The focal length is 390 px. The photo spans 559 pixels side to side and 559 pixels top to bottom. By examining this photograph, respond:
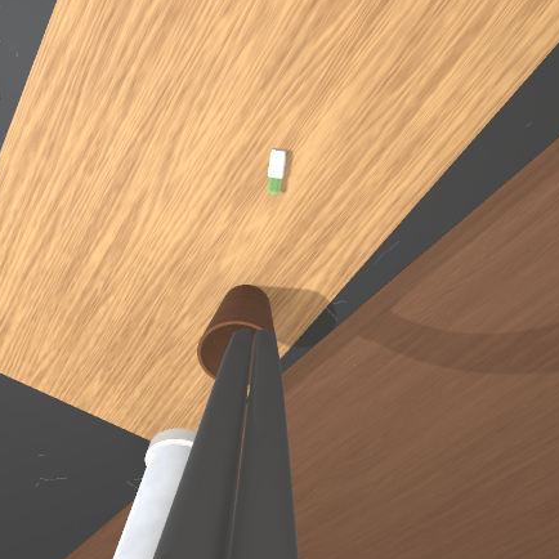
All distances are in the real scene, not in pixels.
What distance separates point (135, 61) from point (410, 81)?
0.229m

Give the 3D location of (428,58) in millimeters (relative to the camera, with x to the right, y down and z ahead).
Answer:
(123, -182, 317)

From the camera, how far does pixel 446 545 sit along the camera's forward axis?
1.927 m

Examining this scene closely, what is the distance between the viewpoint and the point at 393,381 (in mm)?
1461

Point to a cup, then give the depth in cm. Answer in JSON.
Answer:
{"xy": [233, 311], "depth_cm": 35.3}

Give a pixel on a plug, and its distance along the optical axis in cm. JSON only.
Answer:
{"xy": [276, 170], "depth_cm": 34.9}

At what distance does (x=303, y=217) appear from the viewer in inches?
14.98

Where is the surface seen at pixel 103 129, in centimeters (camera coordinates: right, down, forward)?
(-15.5, -13.3, 34.7)

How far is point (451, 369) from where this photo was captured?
56.26 inches

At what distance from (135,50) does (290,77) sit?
0.128m

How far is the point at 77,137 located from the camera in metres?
0.350

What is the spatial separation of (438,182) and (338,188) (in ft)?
0.311

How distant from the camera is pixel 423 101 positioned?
0.331m

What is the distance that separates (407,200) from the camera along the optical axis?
0.371 metres

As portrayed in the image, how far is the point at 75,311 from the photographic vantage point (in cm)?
43.4

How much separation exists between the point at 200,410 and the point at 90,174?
304mm
